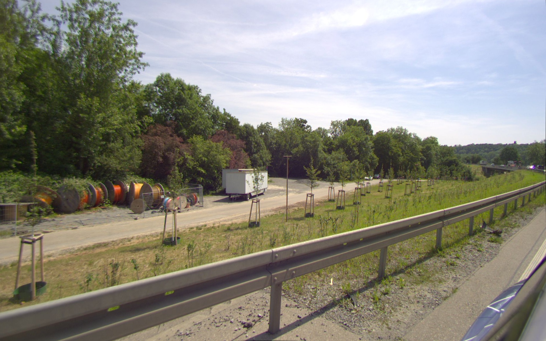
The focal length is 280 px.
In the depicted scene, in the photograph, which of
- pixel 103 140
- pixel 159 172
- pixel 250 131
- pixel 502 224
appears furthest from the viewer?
pixel 250 131

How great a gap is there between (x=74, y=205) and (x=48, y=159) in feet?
16.6

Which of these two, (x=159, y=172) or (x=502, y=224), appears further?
(x=159, y=172)

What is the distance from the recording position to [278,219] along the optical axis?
21273 mm

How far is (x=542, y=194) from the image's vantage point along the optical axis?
15185mm

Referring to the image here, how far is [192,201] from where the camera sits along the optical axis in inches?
1140

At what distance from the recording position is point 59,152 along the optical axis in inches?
1011

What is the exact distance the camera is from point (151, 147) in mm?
35284

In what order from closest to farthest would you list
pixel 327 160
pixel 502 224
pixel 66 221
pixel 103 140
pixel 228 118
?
pixel 502 224
pixel 66 221
pixel 103 140
pixel 228 118
pixel 327 160

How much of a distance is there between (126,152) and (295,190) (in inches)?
1065

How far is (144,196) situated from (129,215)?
11.3ft

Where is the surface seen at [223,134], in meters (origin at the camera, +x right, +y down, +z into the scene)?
(-8.31, -5.75, 51.23)

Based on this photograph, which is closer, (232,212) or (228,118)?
(232,212)

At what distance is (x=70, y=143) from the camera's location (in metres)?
29.3

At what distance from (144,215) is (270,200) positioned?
14857 mm

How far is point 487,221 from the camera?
7383 mm

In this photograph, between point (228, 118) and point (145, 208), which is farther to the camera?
point (228, 118)

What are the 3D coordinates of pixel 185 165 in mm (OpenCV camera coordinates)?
(-11233, -195, 37891)

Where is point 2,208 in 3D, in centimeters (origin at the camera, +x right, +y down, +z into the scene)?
(-1951, 289, 2064)

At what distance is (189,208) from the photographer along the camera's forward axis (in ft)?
87.2

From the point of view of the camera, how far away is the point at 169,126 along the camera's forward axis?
44377mm

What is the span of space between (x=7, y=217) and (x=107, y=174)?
1024 cm

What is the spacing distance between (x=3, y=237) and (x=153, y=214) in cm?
954
